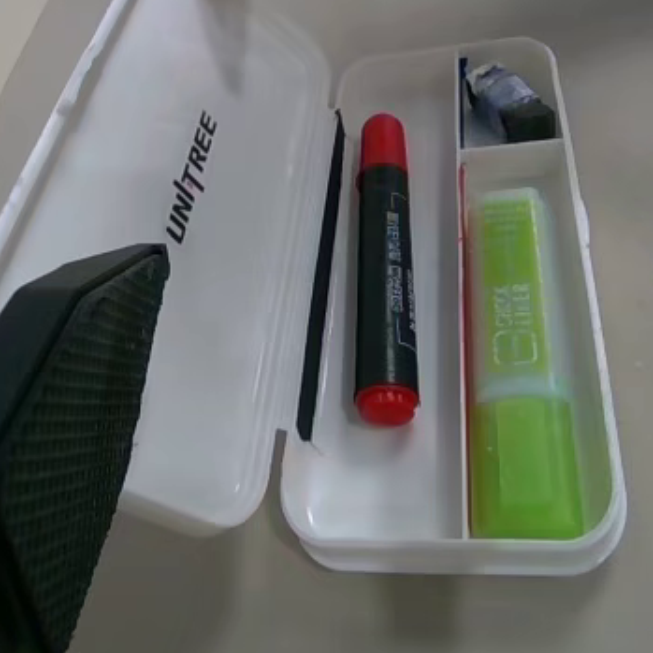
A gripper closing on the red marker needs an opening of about 1.8 cm.
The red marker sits 24.2 cm from the camera.
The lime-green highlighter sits 21.6 cm from the camera.
